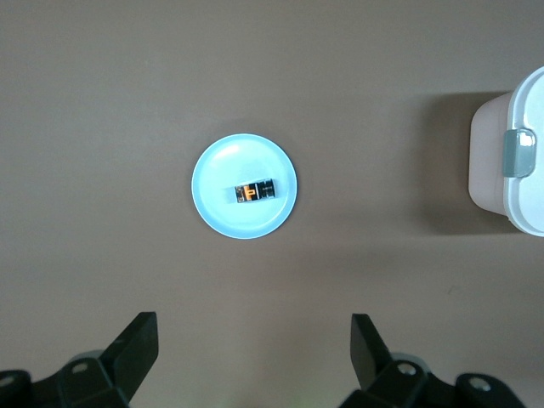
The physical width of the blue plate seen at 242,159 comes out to 18.5 centimeters.
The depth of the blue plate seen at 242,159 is 59.1 centimeters.
